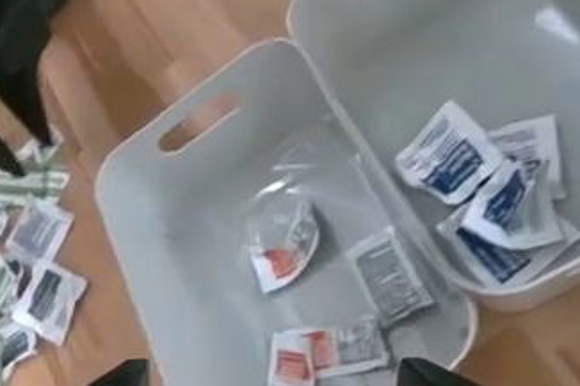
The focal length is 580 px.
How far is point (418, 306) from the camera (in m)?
0.300
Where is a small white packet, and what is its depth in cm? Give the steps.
Location: (397, 292)
Edges: (364, 291), (411, 263)
Apparent size = √((411 − 364)² + (291 − 263)²) = 55 px
Real size ≈ 2.9 cm
Depth = focal length × real size / apparent size = 580 × 2.9 / 55 = 30.6 cm
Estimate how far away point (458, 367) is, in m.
0.294
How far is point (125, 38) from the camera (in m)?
0.469
